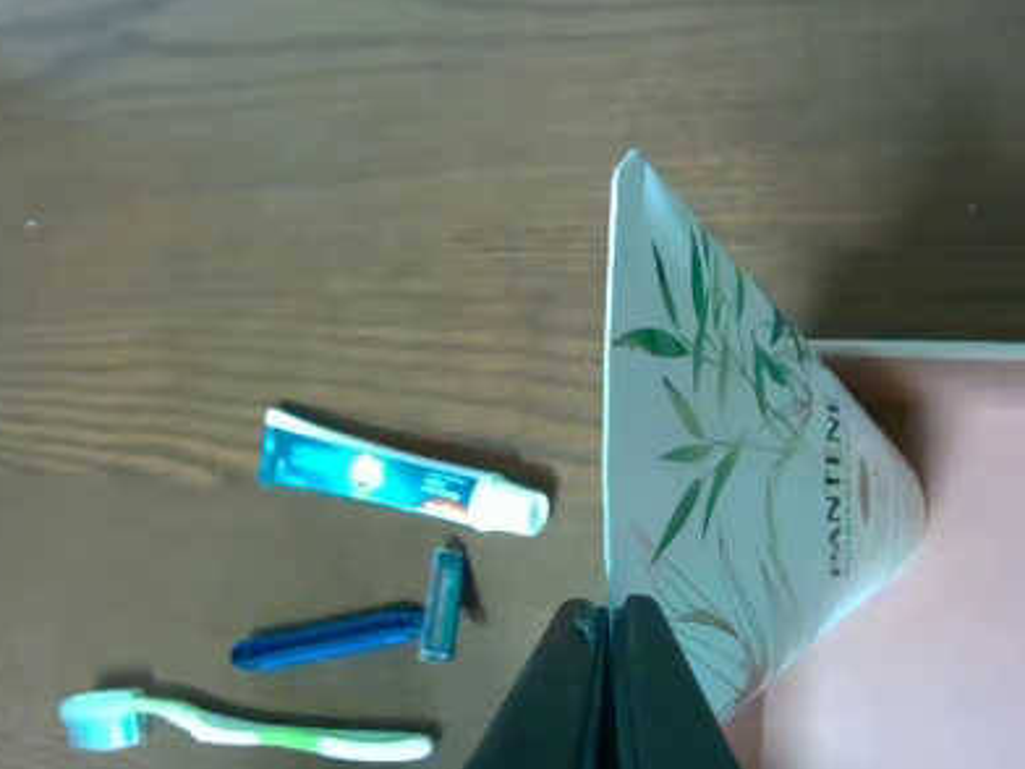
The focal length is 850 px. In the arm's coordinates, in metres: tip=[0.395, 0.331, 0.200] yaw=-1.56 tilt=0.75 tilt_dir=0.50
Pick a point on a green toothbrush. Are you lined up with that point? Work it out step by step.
Green toothbrush: pixel (100, 715)
Going straight down, the gripper lands at: (688, 641)
Gap right in the image: about -0.325 m
Gap up in the image: about -0.062 m
Image right, in the arm's axes = (cos(yaw), sin(yaw)) = (cos(-1.56), sin(-1.56)) = (0.011, -1.000)
Image up, in the arm's axes = (-sin(yaw), cos(yaw)) = (1.000, 0.011)
Move = gap right * image right + gap up * image up = -0.325 * (0.011, -1.000) + (-0.062) * (1.000, 0.011) = (-0.066, 0.324) m
Goal = tip + move = (0.395, 0.331) + (-0.066, 0.324) = (0.329, 0.655) m
Length of the move = sqrt((-0.066)^2 + 0.324^2) = 0.331 m
Lined up (within 0.02 m)? 0.331 >= 0.02, so no
